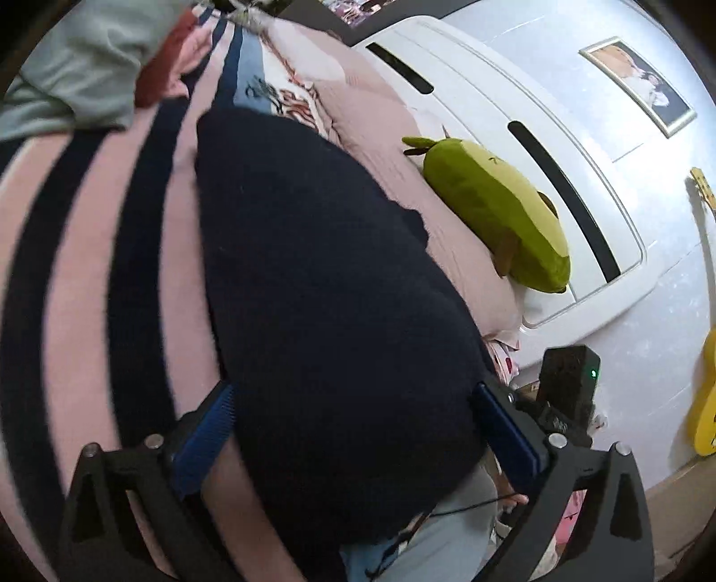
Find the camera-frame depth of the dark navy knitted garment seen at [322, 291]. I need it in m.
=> 0.130
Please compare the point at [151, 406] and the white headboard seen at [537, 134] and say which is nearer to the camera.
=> point at [151, 406]
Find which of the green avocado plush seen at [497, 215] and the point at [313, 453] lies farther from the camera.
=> green avocado plush seen at [497, 215]
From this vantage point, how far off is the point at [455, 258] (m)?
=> 0.331
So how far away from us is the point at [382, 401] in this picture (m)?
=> 0.112
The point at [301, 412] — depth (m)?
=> 0.107
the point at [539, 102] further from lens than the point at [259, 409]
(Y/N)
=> Y
